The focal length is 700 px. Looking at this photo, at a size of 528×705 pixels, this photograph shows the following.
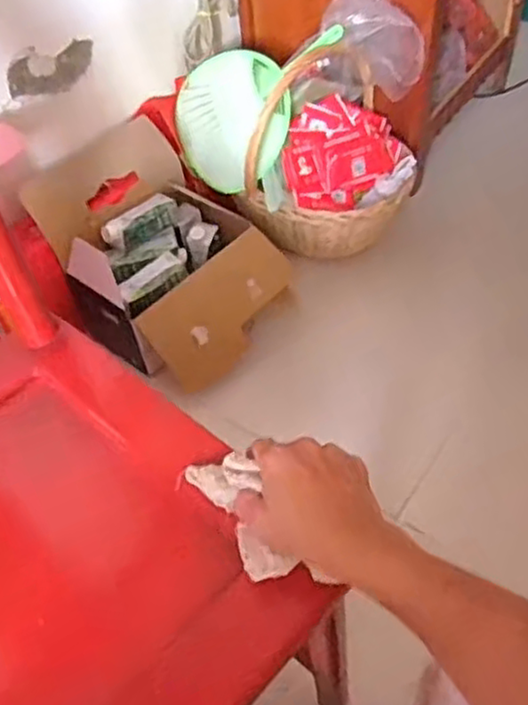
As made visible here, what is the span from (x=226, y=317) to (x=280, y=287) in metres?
0.114

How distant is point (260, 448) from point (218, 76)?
38.80 inches

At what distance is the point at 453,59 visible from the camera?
1447mm

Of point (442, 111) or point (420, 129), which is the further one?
point (442, 111)

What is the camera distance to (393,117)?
1350 millimetres

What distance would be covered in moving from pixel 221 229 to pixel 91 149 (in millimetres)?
256

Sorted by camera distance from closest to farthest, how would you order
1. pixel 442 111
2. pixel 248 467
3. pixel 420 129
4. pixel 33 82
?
pixel 248 467, pixel 33 82, pixel 420 129, pixel 442 111

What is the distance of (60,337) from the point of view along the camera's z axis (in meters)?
0.703

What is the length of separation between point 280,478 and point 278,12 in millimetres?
1132

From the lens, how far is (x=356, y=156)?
1.224 meters

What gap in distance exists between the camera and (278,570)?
48.8 centimetres

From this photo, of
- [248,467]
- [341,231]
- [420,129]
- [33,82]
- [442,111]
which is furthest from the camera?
[442,111]

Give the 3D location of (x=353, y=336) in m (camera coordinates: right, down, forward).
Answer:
(0.167, -0.029, 1.304)

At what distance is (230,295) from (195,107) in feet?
1.362

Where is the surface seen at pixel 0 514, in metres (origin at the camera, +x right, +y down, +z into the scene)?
(-0.272, 0.168, 0.730)

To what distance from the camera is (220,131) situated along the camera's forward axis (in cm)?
130.6

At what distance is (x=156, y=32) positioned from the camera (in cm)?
126.6

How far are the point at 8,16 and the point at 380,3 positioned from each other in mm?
611

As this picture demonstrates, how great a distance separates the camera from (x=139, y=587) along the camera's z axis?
782 mm

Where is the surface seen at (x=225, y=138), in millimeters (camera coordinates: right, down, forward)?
(-72, -399, 1301)

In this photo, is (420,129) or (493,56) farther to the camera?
(493,56)

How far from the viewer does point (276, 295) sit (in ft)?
3.983

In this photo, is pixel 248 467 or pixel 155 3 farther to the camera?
pixel 155 3
